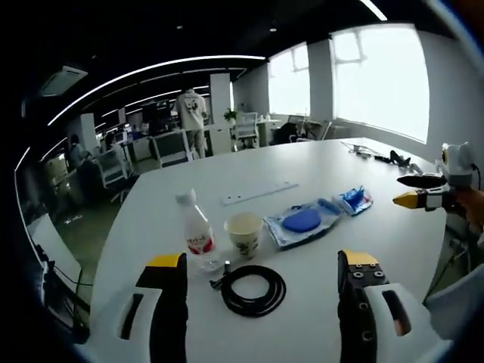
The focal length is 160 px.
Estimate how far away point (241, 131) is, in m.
3.15
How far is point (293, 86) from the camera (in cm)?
315.3
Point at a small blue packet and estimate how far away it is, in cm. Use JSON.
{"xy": [357, 200], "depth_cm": 45.5}
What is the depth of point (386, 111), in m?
1.56
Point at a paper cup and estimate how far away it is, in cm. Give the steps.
Pixel: (243, 227)
Endpoints: (237, 250), (246, 213)
Apparent size = √((246 − 237)² + (250 − 213)²) = 38 px
True size ≈ 7.8 cm
Depth = focal length × true size / apparent size = 160 × 7.8 / 38 = 32.8 cm
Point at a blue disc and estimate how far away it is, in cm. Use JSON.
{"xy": [306, 219], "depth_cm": 39.7}
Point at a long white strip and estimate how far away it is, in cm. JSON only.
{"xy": [207, 57], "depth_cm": 286.5}
